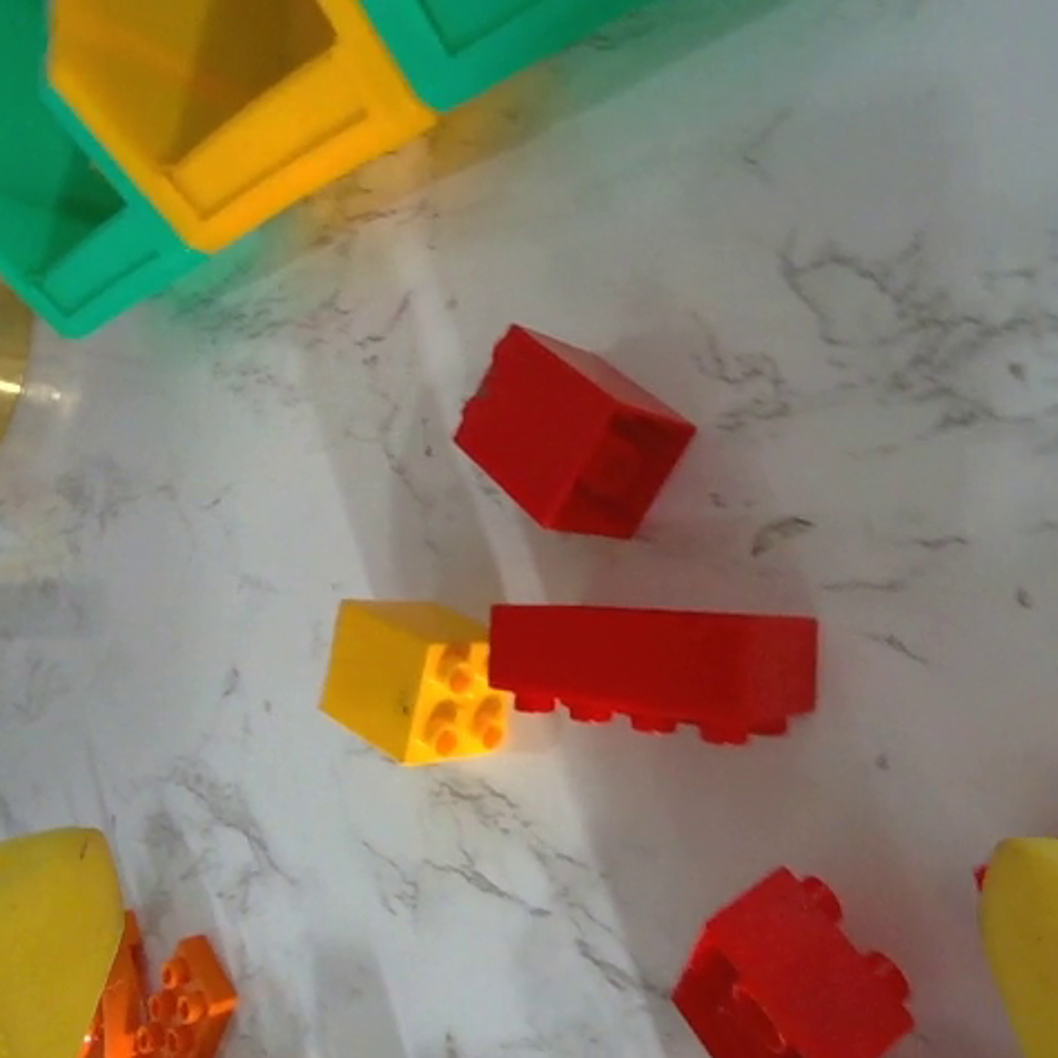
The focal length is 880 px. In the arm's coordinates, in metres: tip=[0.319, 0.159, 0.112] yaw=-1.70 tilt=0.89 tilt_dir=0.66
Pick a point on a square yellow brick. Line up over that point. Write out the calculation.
Square yellow brick: at (404, 684)
Going straight down, the gripper lands at: (895, 788)
Error right in the picture ≈ -0.106 m
Error up in the picture ≈ 0.018 m
Picture right, in the arm's axes = (cos(yaw), sin(yaw)) = (cos(-1.70), sin(-1.70)) = (-0.129, -0.992)
Picture up, in the arm's axes = (-sin(yaw), cos(yaw)) = (0.992, -0.129)
Move = error right × picture right + error up × picture up = -0.106 × (-0.129, -0.992) + 0.018 × (0.992, -0.129) = (0.032, 0.103) m
Target = tip + move = (0.319, 0.159) + (0.032, 0.103) = (0.351, 0.262) m
Length of the move = √(0.032² + 0.103²) = 0.108 m
Lined up already (within 0.02 m)? 0.108 ≥ 0.02, so no
